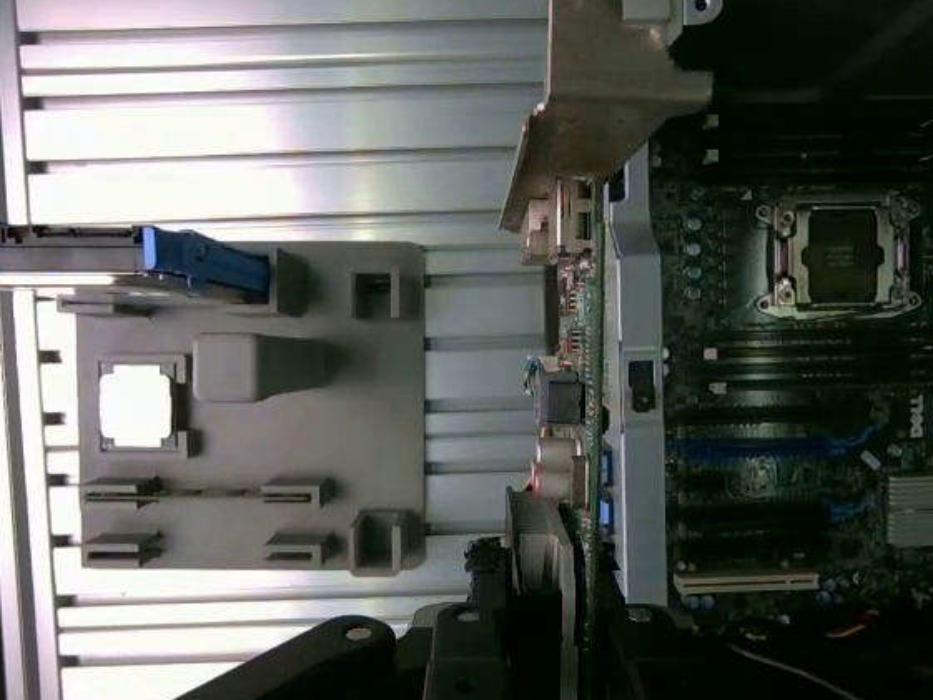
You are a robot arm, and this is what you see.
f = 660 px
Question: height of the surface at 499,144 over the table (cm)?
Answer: 0.0 cm

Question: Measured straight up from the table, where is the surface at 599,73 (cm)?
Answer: 31.9 cm

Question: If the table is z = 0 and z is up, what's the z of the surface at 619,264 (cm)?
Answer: 16.4 cm

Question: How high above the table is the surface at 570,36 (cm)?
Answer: 31.9 cm

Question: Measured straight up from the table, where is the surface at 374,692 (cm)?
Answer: 32.0 cm

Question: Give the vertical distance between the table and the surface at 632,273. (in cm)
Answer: 16.5 cm

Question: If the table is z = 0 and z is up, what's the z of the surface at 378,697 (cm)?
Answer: 32.0 cm

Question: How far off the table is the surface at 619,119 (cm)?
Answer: 31.1 cm

